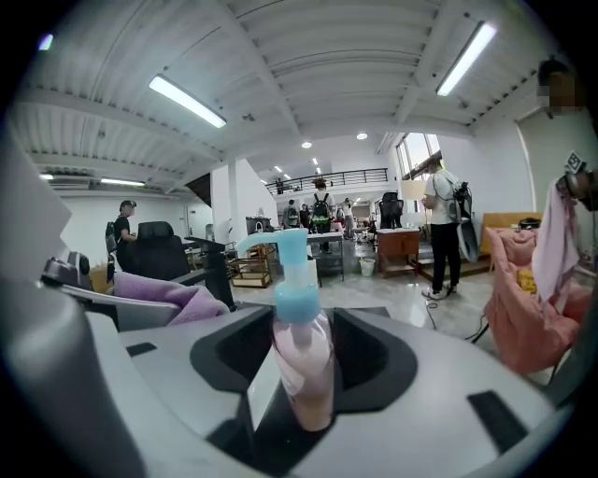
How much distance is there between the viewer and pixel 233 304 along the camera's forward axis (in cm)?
34.5

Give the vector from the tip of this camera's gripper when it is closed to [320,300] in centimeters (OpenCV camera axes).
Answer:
(24.3, 72.0, 160.3)

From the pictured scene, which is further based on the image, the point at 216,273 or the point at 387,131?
the point at 387,131

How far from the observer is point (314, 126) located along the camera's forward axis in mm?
2260

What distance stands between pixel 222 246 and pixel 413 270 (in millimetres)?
2665

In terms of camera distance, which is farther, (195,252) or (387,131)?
(195,252)

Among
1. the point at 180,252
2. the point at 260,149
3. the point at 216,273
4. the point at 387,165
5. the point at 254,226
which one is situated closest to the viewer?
the point at 216,273

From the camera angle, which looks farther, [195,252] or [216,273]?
[195,252]

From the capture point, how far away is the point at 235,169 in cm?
271.4

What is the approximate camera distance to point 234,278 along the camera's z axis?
2.315 meters

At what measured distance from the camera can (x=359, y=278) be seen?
2167 mm

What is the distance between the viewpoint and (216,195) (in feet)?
10.639

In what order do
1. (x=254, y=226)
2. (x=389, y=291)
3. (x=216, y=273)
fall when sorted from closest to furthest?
1. (x=216, y=273)
2. (x=389, y=291)
3. (x=254, y=226)

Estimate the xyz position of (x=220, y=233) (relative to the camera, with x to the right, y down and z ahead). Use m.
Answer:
(-2.142, -0.151, 3.360)

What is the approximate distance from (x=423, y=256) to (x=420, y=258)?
9.5cm

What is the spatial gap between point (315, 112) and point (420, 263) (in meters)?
3.106

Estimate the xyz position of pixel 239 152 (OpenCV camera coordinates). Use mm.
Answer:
(-1368, -1899, 2638)

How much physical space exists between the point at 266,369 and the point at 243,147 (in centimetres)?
349.5

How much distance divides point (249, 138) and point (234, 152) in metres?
0.497

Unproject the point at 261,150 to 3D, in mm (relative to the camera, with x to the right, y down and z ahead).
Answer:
(-857, -1848, 2582)

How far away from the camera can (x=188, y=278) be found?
24.1 centimetres

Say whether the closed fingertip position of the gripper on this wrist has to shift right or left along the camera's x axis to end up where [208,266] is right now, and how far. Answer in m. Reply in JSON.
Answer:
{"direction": "left", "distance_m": 0.219}

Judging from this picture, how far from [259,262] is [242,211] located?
1307 mm

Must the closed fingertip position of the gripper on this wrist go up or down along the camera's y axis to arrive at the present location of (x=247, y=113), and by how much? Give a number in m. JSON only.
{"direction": "up", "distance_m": 2.121}

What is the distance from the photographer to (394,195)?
7.416 ft

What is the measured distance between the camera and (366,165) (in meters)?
4.689

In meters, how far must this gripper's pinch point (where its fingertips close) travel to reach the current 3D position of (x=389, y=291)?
2.009
